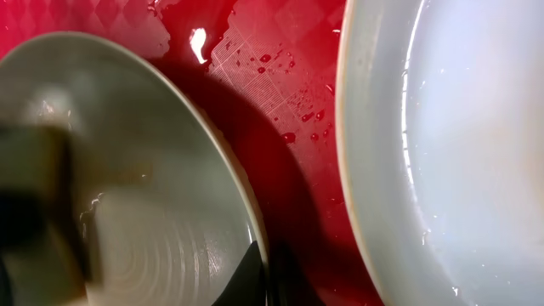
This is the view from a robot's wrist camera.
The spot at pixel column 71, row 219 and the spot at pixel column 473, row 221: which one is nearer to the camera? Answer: the spot at pixel column 473, row 221
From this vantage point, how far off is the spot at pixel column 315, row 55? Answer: 8.6 cm
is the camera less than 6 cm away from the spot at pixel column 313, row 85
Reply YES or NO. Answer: NO
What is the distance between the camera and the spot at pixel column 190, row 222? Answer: 10.7 cm
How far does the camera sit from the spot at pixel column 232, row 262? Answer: 10.1 cm
